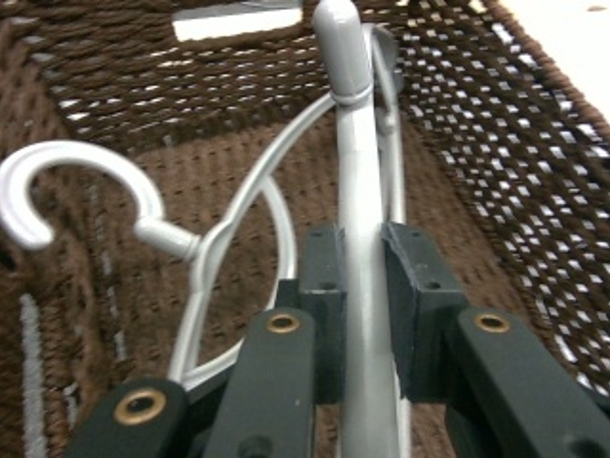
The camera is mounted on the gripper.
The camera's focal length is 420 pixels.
> Estimate depth: the wicker basket at (x=591, y=191). In millimetres, please. Tell me briefly.
Somewhere near 193 mm.
> Which is further into the scene, the surface at (x=283, y=310) or the surface at (x=258, y=52)? Answer in a sentence.
The more distant is the surface at (x=258, y=52).
> What is the distance between the wicker basket at (x=591, y=191) and the surface at (x=48, y=136), measured point to point in millimetres? Tell me briefly.
Straight line: 278 mm.
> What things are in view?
White plastic hangers, a brown woven basket and the dark jaws of a gripper are in view.
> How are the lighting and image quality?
The image is a little soft and grainy, with a very bright, washed-out area at the top right.
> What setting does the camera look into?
It looks into a brown woven basket.
> Who's farther from the camera here, the surface at (x=48, y=136) or the surface at (x=182, y=100)? Answer in a sentence.
The surface at (x=182, y=100) is further away.
